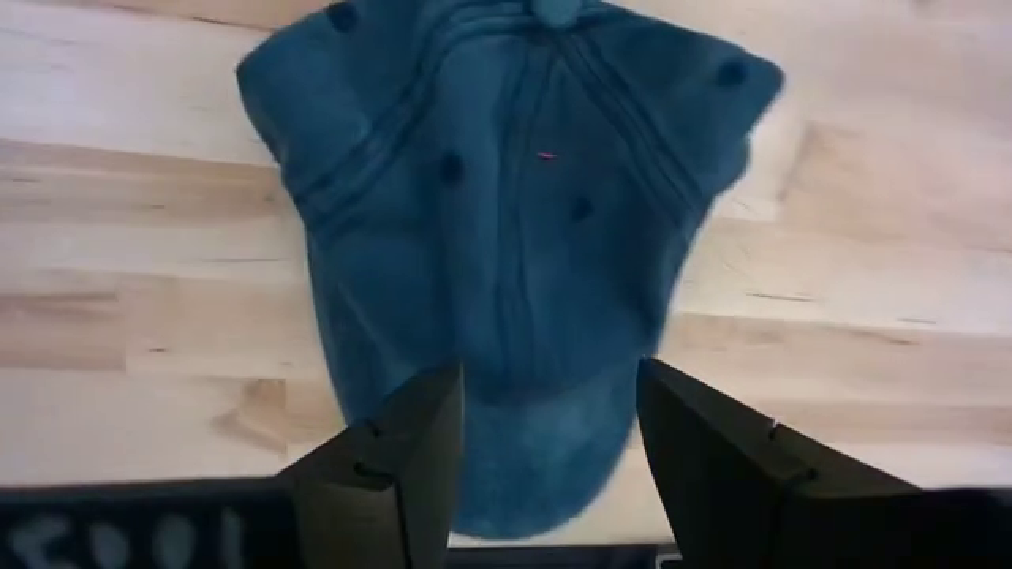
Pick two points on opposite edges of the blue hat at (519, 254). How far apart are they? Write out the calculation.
Actual size ~ 16.1 cm
Opposite edges: (270, 147), (665, 317)
Size in the image = sqrt((665 - 270)**2 + (317 - 147)**2) = 430 px
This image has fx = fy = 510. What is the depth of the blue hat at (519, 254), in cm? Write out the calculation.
Depth = focal length * actual size / size in the image = 510 * 16.1 / 430 = 19.1 cm
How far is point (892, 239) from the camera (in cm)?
28.5
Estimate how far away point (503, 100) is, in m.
0.178
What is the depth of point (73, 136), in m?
0.193
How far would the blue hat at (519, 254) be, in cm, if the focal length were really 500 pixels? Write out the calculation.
Depth = focal length * actual size / size in the image = 500 * 16.1 / 430 = 18.7 cm
